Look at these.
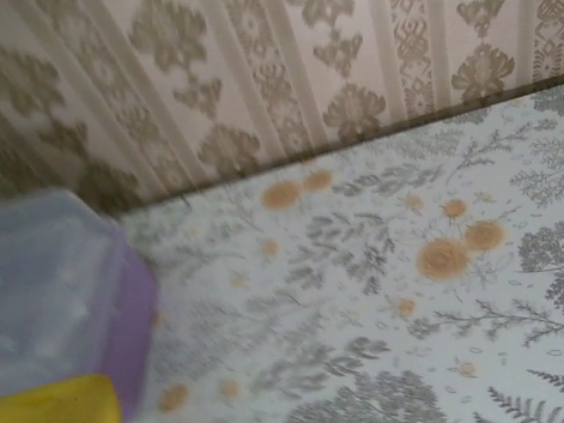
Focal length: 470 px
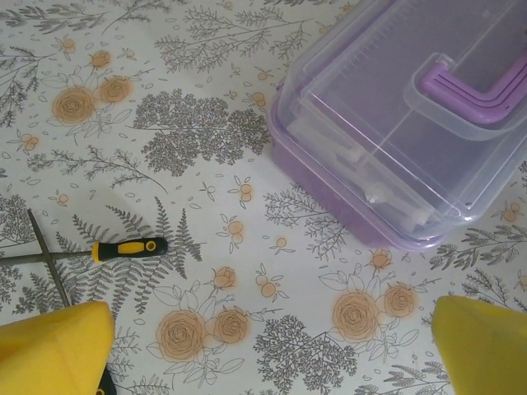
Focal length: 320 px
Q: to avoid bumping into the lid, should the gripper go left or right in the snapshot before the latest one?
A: right
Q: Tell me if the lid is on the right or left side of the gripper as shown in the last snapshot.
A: right
